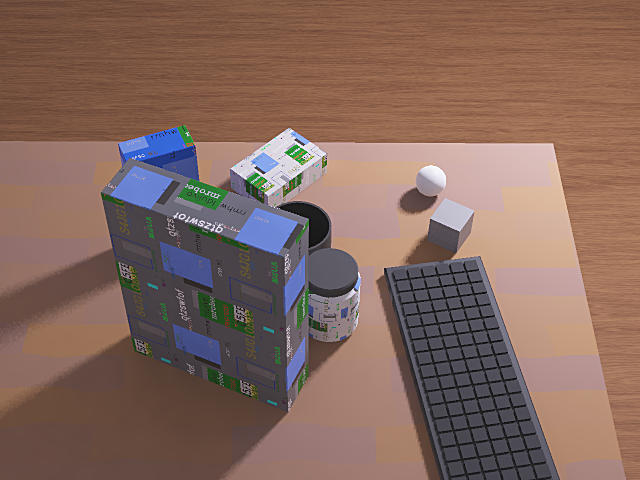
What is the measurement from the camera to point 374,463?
3.921 ft

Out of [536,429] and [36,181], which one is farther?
[36,181]

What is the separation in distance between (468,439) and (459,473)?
0.05 m

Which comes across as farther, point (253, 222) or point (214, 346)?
point (214, 346)

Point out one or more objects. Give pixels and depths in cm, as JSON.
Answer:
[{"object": "box", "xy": [212, 281], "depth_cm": 111.0}, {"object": "cube", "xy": [450, 225], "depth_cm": 137.9}]

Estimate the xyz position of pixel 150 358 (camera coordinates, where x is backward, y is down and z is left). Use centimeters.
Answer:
(-128.8, 14.6, 20.8)

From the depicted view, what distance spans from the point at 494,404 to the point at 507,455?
7.0cm

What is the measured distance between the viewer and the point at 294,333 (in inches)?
45.30

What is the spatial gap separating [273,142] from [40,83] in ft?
4.10

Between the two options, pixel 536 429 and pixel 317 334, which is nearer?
pixel 536 429

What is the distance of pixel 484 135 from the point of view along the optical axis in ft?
8.00

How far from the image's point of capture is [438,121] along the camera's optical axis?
2470 millimetres

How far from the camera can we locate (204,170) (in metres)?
1.50

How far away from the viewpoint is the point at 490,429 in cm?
120.6

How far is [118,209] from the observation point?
3.575ft

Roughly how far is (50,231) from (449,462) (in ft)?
2.05

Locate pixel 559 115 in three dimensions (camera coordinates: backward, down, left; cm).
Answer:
(-248.8, -29.5, -56.8)

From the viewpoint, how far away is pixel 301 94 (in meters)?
2.53
